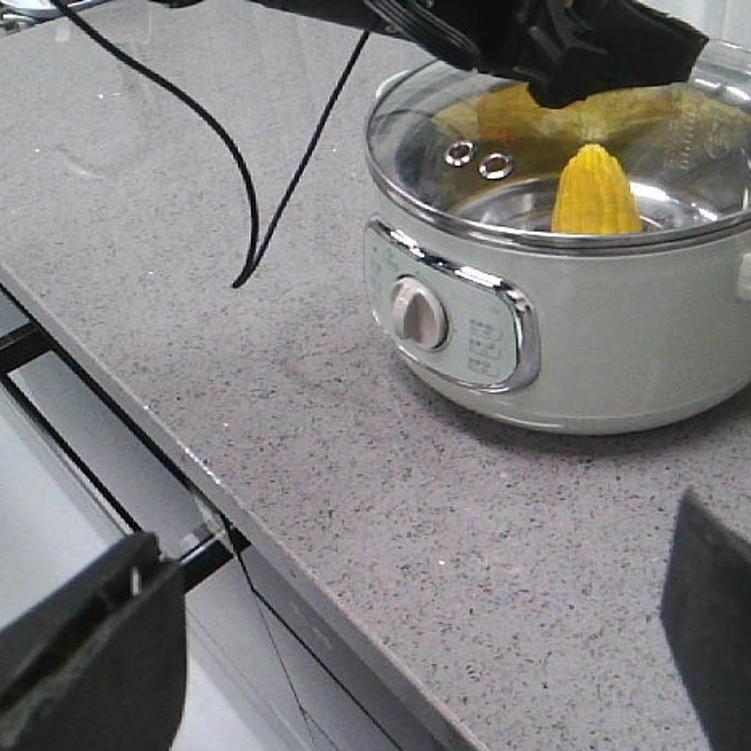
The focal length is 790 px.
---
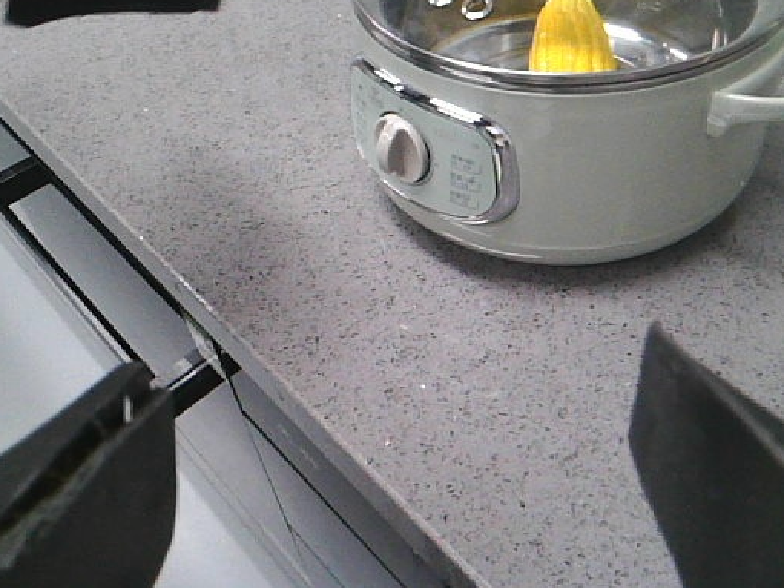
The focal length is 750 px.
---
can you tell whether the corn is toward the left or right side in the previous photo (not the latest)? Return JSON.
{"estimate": "right"}
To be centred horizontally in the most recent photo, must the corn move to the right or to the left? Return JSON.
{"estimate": "left"}
